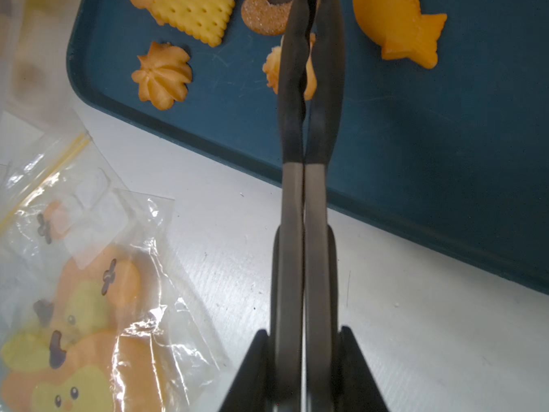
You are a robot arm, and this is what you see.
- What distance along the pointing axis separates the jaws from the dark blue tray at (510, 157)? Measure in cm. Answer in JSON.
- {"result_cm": 8.9}
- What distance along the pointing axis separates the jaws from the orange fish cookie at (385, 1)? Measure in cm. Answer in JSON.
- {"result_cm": 12.5}
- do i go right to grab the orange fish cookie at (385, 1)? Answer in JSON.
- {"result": true}
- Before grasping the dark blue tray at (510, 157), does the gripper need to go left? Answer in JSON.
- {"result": false}
